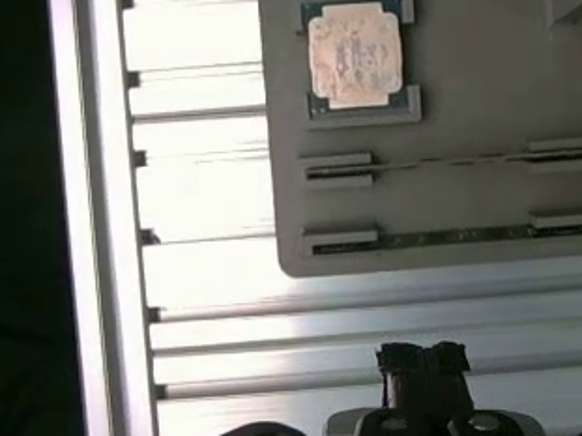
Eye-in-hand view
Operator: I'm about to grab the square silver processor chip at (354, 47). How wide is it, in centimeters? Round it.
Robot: For the square silver processor chip at (354, 47), the width is 4 cm.
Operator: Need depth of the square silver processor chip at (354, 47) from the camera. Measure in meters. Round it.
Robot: Along the camera's viewing axis, the square silver processor chip at (354, 47) is 0.35 m out.
